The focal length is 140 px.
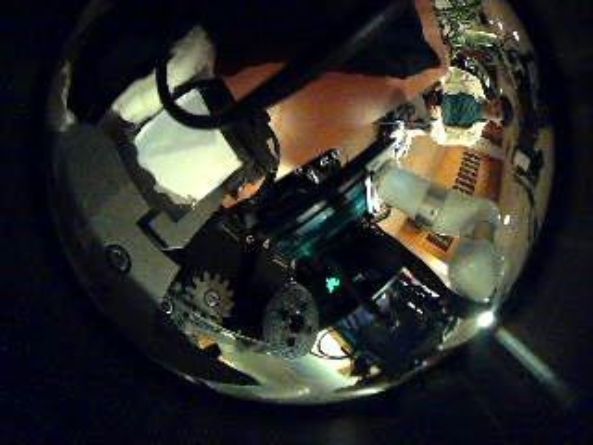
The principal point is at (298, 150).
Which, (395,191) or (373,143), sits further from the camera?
(373,143)

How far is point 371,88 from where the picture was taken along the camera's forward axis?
0.157 metres

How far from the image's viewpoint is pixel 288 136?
0.125 metres

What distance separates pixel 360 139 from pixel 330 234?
3.814 ft

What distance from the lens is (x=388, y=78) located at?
0.168 meters

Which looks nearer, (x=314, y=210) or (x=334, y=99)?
(x=334, y=99)

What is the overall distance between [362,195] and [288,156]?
25.5cm

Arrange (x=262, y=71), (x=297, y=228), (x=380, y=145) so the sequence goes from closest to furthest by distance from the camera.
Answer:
(x=262, y=71)
(x=297, y=228)
(x=380, y=145)

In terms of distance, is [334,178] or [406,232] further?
[406,232]

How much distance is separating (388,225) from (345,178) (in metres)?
3.308

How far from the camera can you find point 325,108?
0.135m

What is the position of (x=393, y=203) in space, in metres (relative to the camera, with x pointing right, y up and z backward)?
(0.214, -0.119, -0.264)

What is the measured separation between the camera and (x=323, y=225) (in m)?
0.273

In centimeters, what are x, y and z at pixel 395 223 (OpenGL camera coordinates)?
(239.8, -181.1, -276.2)

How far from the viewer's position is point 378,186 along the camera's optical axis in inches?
11.67

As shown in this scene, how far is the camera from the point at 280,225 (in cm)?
22.8

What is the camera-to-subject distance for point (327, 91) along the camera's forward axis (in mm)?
131

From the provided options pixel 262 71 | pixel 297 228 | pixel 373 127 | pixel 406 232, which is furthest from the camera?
pixel 406 232

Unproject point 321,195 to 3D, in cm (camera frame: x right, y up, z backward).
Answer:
(4.4, -8.7, -25.9)

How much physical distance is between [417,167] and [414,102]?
8.909 ft

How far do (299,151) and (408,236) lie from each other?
4.867 metres

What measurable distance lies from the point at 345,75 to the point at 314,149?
87 mm

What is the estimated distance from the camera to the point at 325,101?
0.435ft
